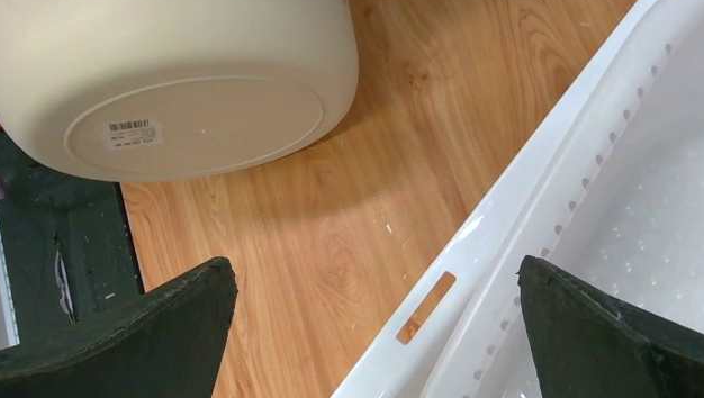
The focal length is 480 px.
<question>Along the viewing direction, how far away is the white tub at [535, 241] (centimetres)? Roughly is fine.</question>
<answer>Roughly 20 cm.</answer>
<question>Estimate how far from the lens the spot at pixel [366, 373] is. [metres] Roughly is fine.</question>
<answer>Roughly 0.21 m.</answer>
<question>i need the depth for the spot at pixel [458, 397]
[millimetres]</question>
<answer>Roughly 196 mm.</answer>
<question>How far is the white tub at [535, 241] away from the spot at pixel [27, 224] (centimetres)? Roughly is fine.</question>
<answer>Roughly 44 cm.</answer>
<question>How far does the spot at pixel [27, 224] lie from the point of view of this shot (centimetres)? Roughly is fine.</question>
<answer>Roughly 44 cm.</answer>
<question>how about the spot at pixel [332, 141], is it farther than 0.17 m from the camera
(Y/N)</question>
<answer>Y.</answer>
